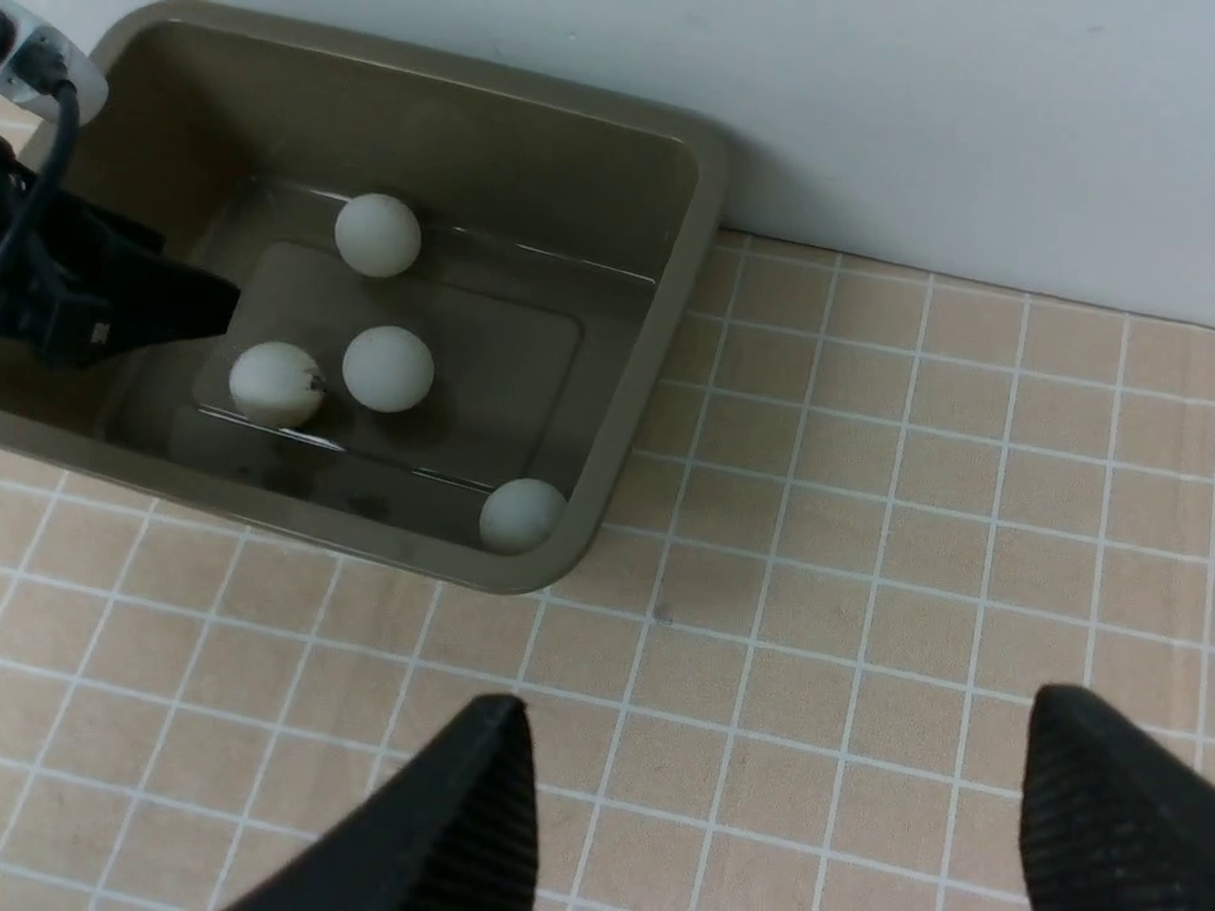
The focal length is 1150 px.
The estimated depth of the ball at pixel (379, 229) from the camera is 0.555 m.
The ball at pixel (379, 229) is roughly 0.040 m across.
